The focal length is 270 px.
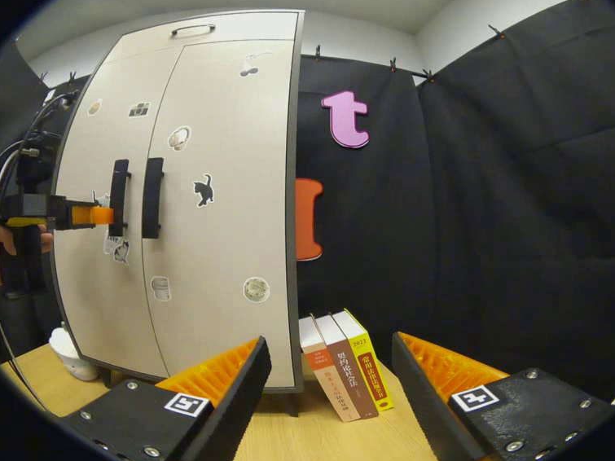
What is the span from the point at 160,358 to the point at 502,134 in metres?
1.209

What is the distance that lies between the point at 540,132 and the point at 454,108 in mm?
465

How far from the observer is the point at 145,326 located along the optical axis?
1.309ft

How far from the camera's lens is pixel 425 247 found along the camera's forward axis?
99.0 cm

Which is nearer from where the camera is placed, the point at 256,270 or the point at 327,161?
the point at 256,270

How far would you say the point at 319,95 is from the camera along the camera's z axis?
979 millimetres

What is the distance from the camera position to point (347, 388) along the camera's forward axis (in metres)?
0.425

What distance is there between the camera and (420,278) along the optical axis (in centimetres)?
98.6

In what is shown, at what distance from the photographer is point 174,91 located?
15.70 inches

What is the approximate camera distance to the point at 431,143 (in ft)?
3.349

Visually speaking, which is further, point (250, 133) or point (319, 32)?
point (319, 32)

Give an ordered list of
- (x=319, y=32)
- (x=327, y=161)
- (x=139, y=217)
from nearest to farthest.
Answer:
(x=139, y=217)
(x=327, y=161)
(x=319, y=32)

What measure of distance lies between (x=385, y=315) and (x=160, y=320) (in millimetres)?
845

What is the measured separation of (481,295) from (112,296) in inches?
42.85

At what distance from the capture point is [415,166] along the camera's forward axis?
99.8 cm

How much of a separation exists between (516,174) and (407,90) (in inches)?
27.87

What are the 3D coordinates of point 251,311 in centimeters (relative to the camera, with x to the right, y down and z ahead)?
(-9.7, 15.7, 42.1)

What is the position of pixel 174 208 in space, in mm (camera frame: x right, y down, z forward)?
(-227, -38, 403)

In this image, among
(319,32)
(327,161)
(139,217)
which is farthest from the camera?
(319,32)

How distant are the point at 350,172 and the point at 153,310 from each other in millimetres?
858

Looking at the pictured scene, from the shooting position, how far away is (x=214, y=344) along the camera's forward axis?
0.414 meters

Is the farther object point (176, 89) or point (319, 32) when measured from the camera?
point (319, 32)

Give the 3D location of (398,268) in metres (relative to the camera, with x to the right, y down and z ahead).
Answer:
(0.360, 0.175, 0.985)
